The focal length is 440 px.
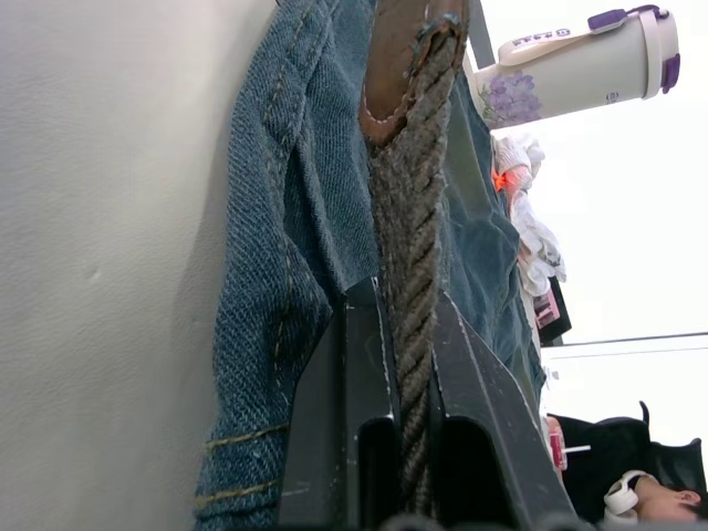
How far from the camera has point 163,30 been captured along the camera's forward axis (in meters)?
0.090

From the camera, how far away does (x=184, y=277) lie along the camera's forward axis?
0.080 metres

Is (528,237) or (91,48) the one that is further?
(528,237)

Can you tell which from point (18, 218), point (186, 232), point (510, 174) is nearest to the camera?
point (18, 218)

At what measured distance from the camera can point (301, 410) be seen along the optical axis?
0.061 meters

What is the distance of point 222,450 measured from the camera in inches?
2.83

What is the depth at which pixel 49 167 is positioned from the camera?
0.065m

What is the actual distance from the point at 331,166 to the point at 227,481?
0.290ft

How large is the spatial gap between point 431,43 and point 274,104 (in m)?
0.059

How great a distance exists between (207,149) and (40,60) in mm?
32

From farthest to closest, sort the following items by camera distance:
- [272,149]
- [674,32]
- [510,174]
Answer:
[510,174], [674,32], [272,149]

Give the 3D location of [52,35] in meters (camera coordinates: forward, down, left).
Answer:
(0.069, -0.037, 0.048)

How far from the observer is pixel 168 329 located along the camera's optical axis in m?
0.076

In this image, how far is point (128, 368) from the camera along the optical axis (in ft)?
0.229

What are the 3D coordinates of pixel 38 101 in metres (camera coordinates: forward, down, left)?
(0.065, -0.025, 0.047)

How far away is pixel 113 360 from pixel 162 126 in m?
0.045

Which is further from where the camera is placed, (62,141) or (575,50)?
(575,50)

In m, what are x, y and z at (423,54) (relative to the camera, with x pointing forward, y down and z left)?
(0.061, -0.030, -0.010)

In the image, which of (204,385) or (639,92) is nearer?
(204,385)

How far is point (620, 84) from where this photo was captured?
411 millimetres

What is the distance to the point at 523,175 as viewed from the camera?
0.585 m
